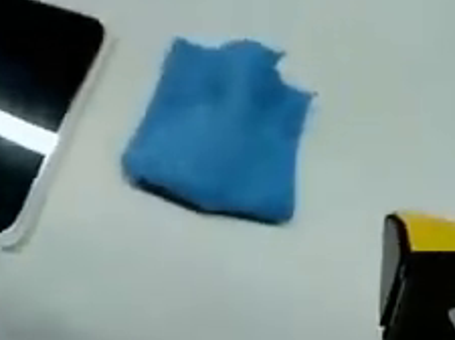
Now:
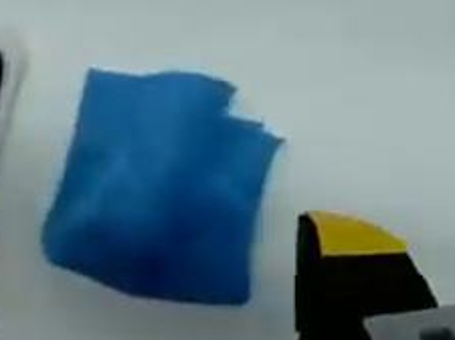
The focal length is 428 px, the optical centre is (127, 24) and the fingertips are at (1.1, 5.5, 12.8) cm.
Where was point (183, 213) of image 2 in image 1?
[242, 147]
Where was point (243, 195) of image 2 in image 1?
[288, 135]
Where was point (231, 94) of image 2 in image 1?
[279, 59]
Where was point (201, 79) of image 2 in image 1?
[260, 48]
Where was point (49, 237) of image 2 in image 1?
[129, 162]
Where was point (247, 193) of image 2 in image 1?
[291, 134]
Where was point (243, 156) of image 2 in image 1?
[289, 106]
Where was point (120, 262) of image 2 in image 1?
[190, 182]
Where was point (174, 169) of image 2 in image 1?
[240, 107]
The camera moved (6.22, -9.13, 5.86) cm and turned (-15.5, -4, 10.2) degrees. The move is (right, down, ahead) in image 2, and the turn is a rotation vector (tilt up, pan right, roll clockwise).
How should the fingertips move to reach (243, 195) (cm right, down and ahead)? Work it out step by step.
Same point in image 1: (288, 135)
Lens distortion: large, but it mostly cancels out here
With the camera's turn undone = (288, 135) rotated by (15.5, 4, -10.2) degrees = (326, -14)
Shift in y = -14 - 195 = -209 px
Pixels from centre = -14 - 24 = -38 px
Depth = (focal length * move down - pixels from centre * move ahead) / shift = (428 * (-9.13) - (-38) * 5.86) / (-209) = (-3907.64 - (-222.68)) / (-209) = -3684.96 / (-209) = 17.6 cm
Right of the camera ≈ 5.2 cm
Down from the camera ≈ 7.7 cm
Offset = (right, down, depth) - fingertips = (5.2, 7.7, 17.6) - (1.1, 5.5, 12.8) = (4.1, 2.2, 4.8) cm
Between the fingers? no
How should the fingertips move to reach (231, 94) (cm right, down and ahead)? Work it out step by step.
Same point in image 1: (279, 59)
Lens distortion: small
With the camera's turn undone = (279, 59) rotated by (15.5, 4, -10.2) degrees = (311, -90)
Shift in y = -90 - 94 = -184 px
Pixels from centre = -90 - 24 = -114 px
Depth = (focal length * move down - pixels from centre * move ahead) / shift = (428 * (-9.13) - (-114) * 5.86) / (-184) = (-3907.64 - (-668.04)) / (-184) = -3239.6 / (-184) = 17.6 cm
Right of the camera = (x - centre x) * depth / focal length = (231 - 127) * 17.6 / 428 = 4.3 cm
Down from the camera = (y - centre y) * depth / focal length = (94 - 24) * 17.6 / 428 = 2.9 cm
Offset = (right, down, depth) - fingertips = (4.3, 2.9, 17.6) - (1.1, 5.5, 12.8) = (3.2, -2.6, 4.8) cm
Between the fingers? no
